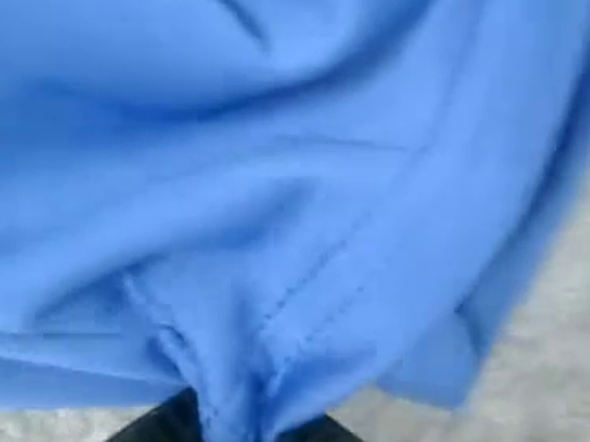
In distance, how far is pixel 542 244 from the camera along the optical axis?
143mm

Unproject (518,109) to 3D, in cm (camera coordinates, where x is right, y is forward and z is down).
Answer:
(3.8, 12.7, -1.9)

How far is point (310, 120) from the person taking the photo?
12.6 cm

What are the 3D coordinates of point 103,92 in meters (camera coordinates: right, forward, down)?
(-0.032, 0.124, -0.022)

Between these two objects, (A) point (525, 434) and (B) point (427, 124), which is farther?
(A) point (525, 434)

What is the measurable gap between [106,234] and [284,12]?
4.8 cm

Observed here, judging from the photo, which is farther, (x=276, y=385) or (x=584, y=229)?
(x=584, y=229)

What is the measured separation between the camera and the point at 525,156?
0.129 metres

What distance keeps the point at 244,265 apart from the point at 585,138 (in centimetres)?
6.8

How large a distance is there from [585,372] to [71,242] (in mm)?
111

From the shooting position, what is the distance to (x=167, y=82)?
0.404ft

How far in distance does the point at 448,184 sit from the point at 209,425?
0.058m

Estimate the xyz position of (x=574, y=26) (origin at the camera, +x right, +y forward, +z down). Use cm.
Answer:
(4.8, 12.7, -3.3)

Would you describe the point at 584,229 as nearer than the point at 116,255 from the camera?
No

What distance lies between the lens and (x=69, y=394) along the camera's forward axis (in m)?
0.131

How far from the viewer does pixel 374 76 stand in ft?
0.413

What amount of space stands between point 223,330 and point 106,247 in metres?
0.025

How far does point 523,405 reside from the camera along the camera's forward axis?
0.157 m

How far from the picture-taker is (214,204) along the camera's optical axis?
0.124 metres

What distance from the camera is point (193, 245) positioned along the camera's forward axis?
12.7cm

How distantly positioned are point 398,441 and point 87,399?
0.067 meters
